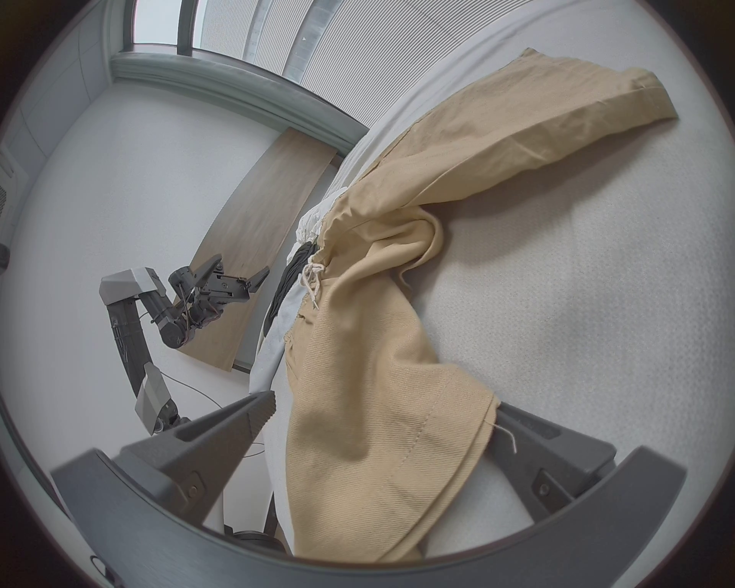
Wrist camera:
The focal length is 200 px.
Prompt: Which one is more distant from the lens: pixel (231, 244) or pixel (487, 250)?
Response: pixel (231, 244)

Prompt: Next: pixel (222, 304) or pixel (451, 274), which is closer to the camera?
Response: pixel (451, 274)

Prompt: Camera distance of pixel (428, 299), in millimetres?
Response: 120

